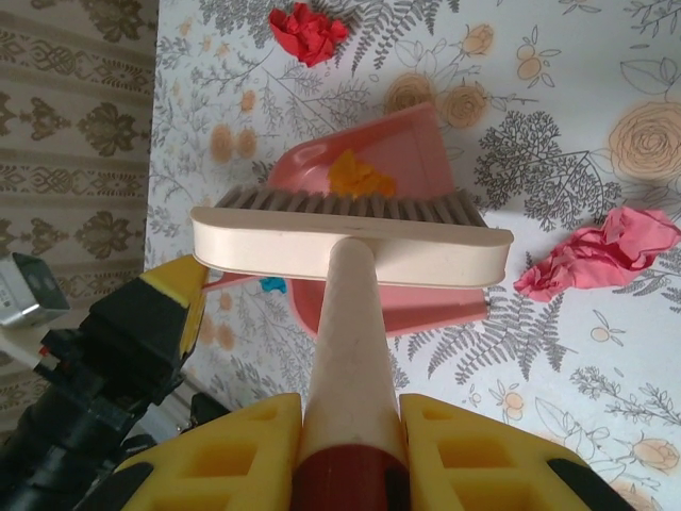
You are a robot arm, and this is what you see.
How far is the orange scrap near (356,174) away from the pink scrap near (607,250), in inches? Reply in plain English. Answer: The distance separating the orange scrap near (356,174) and the pink scrap near (607,250) is roughly 6.1 inches.
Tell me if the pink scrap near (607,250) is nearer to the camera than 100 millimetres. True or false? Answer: False
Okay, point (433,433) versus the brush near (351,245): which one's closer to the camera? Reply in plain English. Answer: Of point (433,433) and the brush near (351,245), nearest the camera position is point (433,433).
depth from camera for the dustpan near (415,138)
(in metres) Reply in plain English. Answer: Measured from the camera, the dustpan near (415,138) is 0.281 metres away.
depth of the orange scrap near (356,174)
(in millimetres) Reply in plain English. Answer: Measured from the camera, the orange scrap near (356,174) is 285 millimetres away.
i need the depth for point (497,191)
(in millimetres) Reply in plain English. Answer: Point (497,191) is at a depth of 257 millimetres.
